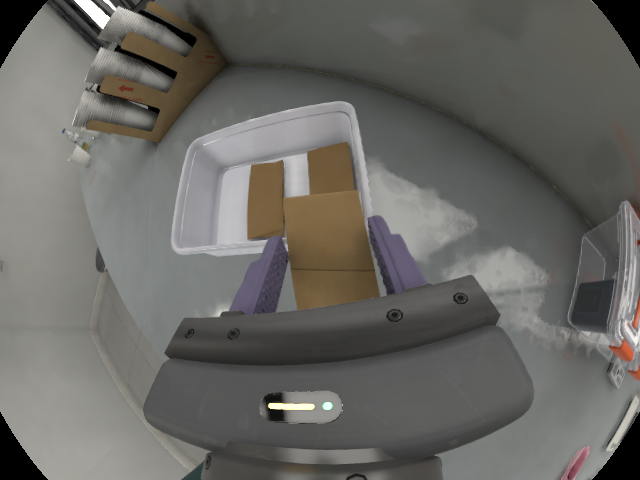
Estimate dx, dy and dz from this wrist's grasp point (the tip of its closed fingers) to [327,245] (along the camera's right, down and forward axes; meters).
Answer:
(0.001, 0.005, 0.003)

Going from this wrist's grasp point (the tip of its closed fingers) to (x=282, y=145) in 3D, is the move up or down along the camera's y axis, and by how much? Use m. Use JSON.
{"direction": "up", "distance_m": 0.147}

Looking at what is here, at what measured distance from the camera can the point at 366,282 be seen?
0.474 feet

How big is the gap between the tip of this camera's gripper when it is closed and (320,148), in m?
0.192

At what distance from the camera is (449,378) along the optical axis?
3.5 cm

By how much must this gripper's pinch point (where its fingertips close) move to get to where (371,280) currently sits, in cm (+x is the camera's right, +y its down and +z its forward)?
(3.1, 2.9, -0.8)

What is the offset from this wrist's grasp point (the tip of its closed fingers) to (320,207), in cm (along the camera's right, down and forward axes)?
(-0.4, -2.3, 1.1)

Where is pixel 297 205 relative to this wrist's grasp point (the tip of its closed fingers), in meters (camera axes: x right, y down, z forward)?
(-0.022, -0.025, 0.014)

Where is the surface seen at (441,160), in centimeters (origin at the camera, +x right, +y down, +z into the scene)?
(18.8, -12.3, 28.7)

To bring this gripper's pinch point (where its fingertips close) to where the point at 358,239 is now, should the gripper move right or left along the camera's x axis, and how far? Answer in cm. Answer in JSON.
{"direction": "right", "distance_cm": 2.3}

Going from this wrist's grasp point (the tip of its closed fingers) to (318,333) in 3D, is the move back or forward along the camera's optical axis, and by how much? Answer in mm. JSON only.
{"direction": "back", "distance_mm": 95}

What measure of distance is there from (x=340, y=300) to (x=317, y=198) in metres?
0.077

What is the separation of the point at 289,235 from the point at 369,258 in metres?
0.061

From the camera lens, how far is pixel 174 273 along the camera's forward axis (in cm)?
33.6

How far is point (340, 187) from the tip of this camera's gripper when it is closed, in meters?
0.141

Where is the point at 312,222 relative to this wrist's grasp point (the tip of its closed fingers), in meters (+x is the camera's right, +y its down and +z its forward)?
(-0.010, -0.012, 0.009)

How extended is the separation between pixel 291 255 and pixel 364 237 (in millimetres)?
54

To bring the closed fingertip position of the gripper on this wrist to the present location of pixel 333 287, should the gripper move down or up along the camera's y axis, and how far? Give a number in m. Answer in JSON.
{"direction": "down", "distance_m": 0.034}

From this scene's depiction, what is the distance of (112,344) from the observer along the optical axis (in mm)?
1382

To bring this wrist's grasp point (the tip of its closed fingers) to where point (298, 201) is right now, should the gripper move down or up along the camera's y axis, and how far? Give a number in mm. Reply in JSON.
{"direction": "up", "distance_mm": 29}
